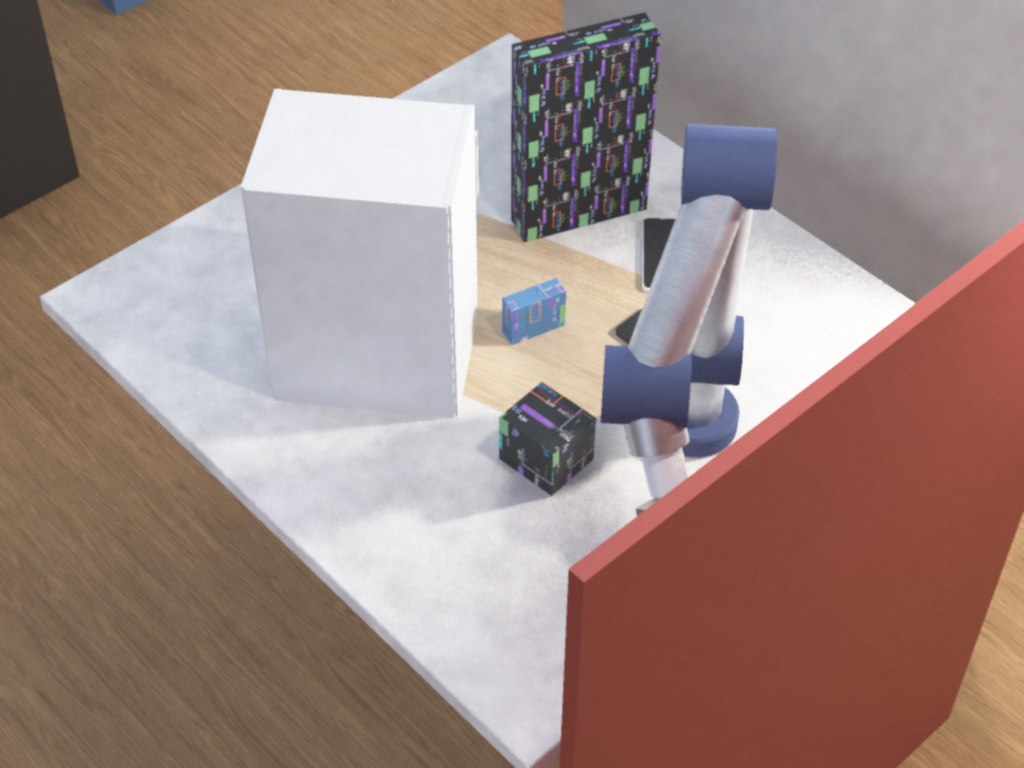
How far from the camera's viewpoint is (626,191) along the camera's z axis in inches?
97.19

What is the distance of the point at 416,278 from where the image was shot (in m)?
2.07

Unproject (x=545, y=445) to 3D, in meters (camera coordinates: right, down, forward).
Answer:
(0.041, 0.074, 2.111)

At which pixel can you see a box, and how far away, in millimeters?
[546,438], 2118 millimeters

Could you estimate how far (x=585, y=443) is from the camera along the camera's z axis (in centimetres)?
215.8

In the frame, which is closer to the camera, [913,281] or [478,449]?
[478,449]

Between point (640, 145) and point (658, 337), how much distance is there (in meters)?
0.61

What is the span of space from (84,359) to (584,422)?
61.88 inches

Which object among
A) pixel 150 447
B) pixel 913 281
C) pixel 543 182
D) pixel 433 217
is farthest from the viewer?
pixel 150 447

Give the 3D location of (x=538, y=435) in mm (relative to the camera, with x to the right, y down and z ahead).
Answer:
(32, 63, 2122)

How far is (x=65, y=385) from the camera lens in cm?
335.9

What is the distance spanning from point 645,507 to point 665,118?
1079 millimetres

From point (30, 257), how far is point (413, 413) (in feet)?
5.33

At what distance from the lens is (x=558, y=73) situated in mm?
2263

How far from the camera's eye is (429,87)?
2.70 metres

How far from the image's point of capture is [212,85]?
13.021ft

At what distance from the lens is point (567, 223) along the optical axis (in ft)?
8.11
